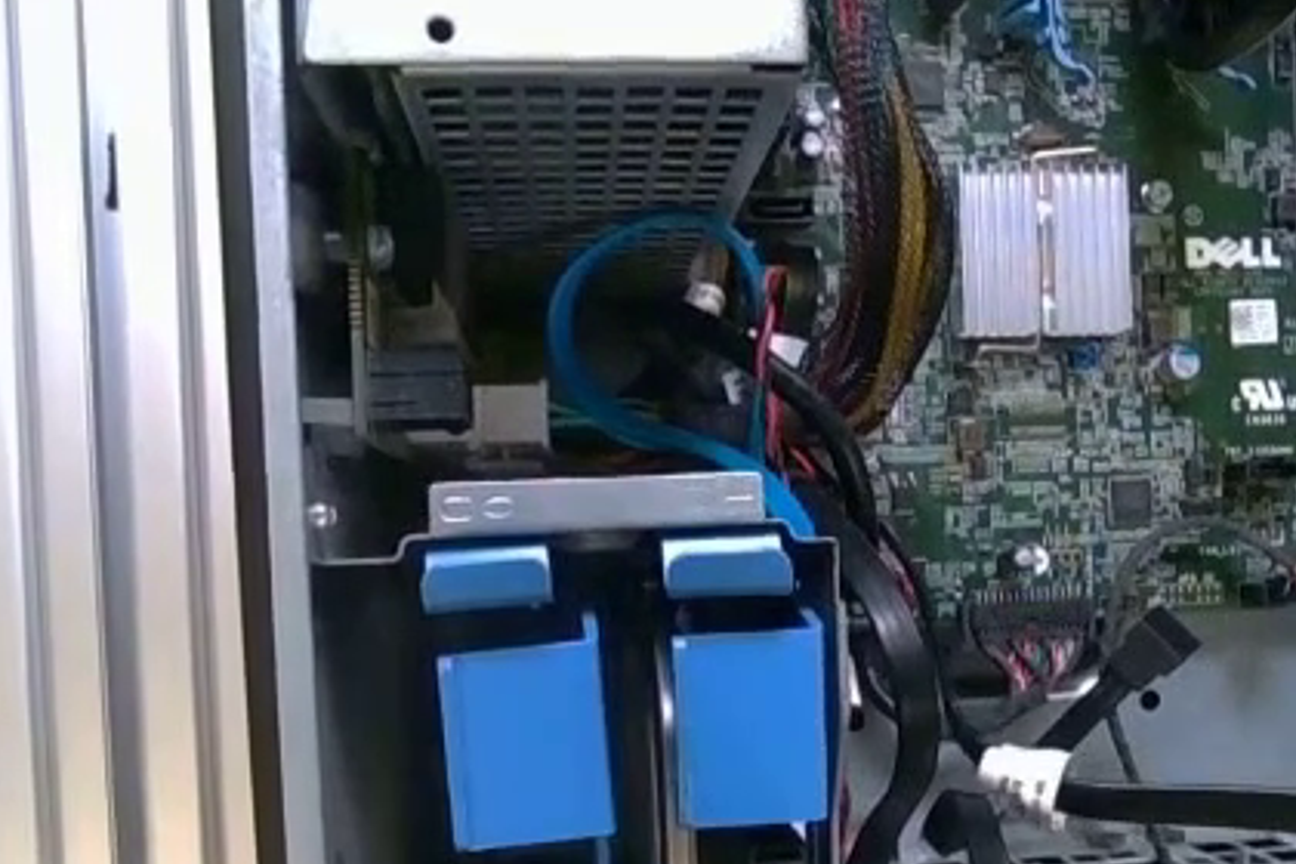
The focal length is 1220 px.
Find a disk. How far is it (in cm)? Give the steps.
Pixel: (748, 711)
Edges: (747, 635), (760, 823)
Size in the image = √((760 - 747)² + (823 - 635)²) = 188 px
Actual size ≈ 2.5 cm
Depth = focal length × actual size / size in the image = 1220 × 2.5 / 188 = 16.2 cm
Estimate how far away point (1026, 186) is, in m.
0.29
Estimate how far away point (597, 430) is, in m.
0.22
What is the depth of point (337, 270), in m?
0.17
